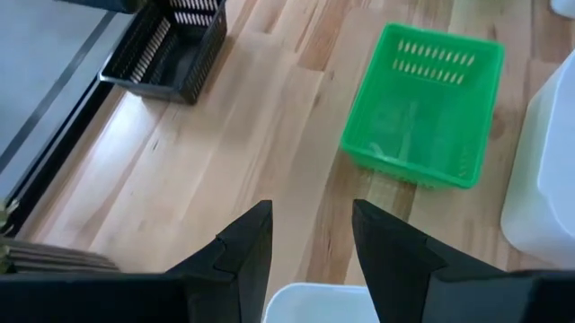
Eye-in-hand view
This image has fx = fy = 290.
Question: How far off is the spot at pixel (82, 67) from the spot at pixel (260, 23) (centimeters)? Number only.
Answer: 180.2

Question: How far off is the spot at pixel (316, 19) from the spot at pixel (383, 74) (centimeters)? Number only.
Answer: 13.4

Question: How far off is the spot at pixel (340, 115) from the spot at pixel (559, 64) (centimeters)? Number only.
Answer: 25.2

